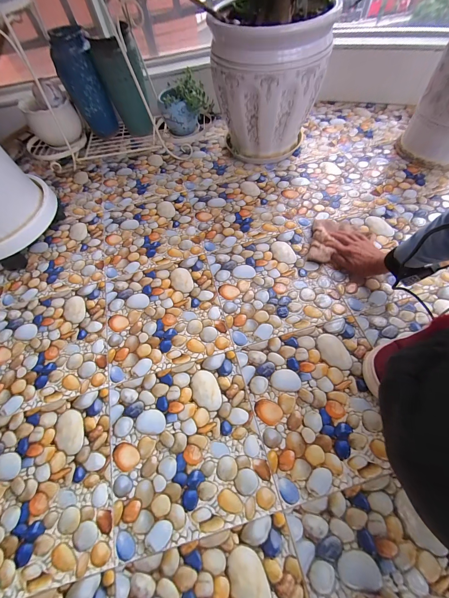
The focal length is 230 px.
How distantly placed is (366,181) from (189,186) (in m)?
0.602

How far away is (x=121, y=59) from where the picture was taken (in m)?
0.680

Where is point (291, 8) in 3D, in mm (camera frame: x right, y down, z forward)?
(176, -770, 611)

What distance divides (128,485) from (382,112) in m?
1.477

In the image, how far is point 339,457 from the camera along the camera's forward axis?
1.416ft

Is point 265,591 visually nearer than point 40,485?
Yes

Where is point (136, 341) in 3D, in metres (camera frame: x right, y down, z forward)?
(-0.216, 0.104, 0.567)

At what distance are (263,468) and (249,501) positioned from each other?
56mm

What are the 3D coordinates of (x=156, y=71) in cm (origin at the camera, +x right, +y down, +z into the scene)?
(-26.4, -88.0, 89.3)

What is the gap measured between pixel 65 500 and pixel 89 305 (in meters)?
0.415

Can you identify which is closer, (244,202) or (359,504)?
(359,504)

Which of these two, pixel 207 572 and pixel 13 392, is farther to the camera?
pixel 13 392

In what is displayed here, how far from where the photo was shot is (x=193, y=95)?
30.09 inches

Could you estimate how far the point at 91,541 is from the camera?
40.0 cm

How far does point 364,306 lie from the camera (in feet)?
1.852

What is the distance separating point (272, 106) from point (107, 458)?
3.207ft

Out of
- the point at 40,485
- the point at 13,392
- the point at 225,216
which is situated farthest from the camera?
the point at 225,216

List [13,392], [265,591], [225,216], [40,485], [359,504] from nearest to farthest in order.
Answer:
[265,591] → [359,504] → [40,485] → [13,392] → [225,216]

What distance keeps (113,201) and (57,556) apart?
2.950 ft

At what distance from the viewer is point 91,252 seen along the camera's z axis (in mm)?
713

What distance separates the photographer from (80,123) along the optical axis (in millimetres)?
886

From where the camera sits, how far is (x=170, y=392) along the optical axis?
50.6cm

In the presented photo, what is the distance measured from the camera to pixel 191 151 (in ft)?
2.966
